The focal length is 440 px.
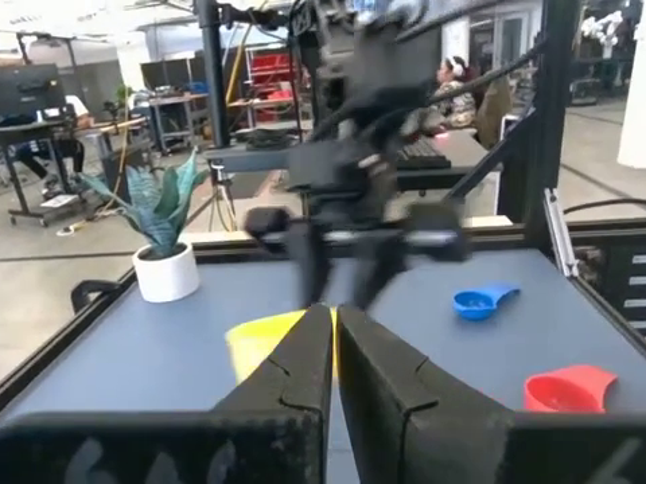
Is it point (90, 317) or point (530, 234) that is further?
point (530, 234)

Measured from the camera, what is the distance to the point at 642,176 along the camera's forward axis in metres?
3.776

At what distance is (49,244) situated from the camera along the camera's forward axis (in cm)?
390.6

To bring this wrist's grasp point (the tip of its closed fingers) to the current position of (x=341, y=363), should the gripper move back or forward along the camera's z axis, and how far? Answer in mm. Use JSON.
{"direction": "back", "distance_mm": 18}

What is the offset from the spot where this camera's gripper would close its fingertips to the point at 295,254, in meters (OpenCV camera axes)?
(-0.026, -0.010, 0.252)

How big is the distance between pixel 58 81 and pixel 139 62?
94.5 centimetres

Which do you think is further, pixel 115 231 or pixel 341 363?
pixel 115 231

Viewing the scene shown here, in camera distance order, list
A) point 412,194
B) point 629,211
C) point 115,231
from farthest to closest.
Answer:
point 115,231, point 412,194, point 629,211

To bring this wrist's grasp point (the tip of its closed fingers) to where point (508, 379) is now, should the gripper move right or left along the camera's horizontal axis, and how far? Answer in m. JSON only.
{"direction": "right", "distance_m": 0.198}

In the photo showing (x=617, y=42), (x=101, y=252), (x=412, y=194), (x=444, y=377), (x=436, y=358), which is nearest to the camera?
(x=444, y=377)

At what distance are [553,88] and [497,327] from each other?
392 millimetres

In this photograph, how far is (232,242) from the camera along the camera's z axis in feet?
2.986

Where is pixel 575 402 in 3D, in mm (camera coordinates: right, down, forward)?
(234, 150, 417)

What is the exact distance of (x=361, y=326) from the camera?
91mm

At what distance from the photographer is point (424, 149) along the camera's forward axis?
1.260m

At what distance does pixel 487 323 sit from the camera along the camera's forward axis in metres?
0.590

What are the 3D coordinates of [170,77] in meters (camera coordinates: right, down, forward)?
(-1.831, -1.972, 5.105)

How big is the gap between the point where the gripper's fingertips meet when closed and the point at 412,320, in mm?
520

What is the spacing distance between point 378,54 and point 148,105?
5.468 metres

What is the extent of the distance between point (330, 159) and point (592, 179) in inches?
164.31

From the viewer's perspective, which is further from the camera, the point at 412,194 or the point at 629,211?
the point at 412,194

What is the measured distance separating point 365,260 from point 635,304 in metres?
0.732

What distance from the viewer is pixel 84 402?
1.612ft

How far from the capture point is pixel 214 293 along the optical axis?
0.728 m

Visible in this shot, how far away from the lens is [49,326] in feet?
8.222

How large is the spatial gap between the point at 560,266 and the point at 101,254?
360.4cm

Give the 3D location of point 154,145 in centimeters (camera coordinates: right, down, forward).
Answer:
(-204.4, -116.2, 514.3)
